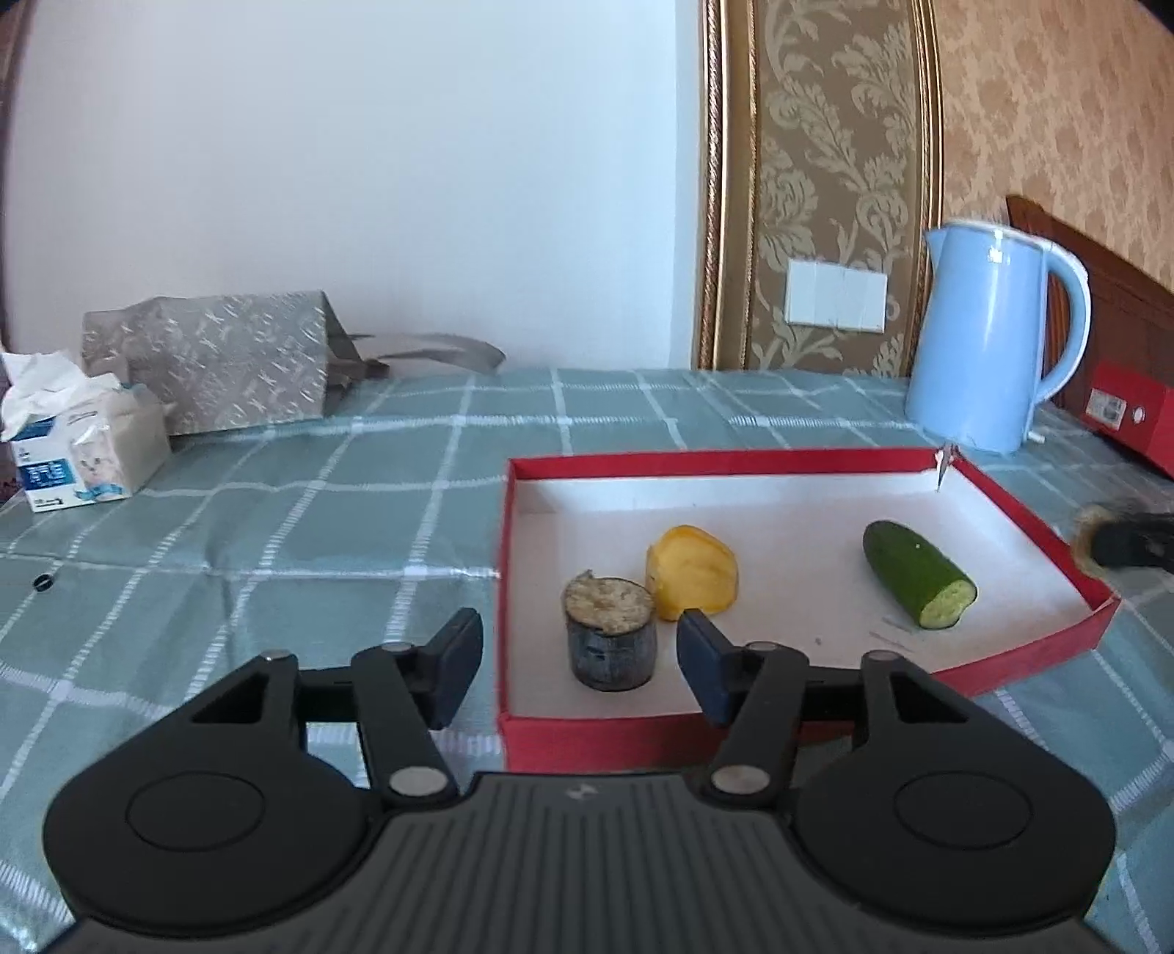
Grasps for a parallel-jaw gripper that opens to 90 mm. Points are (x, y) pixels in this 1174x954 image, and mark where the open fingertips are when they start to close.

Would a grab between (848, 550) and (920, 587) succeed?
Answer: No

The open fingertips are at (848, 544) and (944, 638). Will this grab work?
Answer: Yes

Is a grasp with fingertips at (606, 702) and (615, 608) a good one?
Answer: Yes

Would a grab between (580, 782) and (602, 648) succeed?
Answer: No

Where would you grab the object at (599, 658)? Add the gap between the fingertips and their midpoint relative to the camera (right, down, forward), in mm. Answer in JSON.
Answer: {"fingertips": [[535, 646], [682, 655]], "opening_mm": 59, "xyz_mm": [11, 64, 212]}

